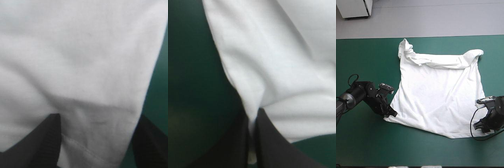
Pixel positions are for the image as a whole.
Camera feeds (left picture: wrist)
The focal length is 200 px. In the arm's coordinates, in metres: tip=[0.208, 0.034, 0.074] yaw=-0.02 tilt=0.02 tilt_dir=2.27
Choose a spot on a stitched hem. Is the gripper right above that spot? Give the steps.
Stitched hem: at (91, 151)
Where the gripper would land: (96, 128)
Error right in the picture ≈ -0.003 m
Error up in the picture ≈ -0.014 m
Picture right, in the arm's axes = (cos(yaw), sin(yaw)) = (cos(-0.02), sin(-0.02)) = (1.000, -0.020)
Picture up, in the arm's axes = (-sin(yaw), cos(yaw)) = (0.020, 1.000)
Move = error right · picture right + error up · picture up = -0.003 · (1.000, -0.020) + (-0.014) · (0.020, 1.000) = (-0.003, -0.014) m
Goal = tip + move = (0.208, 0.034) + (-0.003, -0.014) = (0.205, 0.020) m
Length of the move = √((-0.003)² + (-0.014)²) = 0.014 m
Lined up (within 0.02 m)? 0.014 < 0.02, so yes
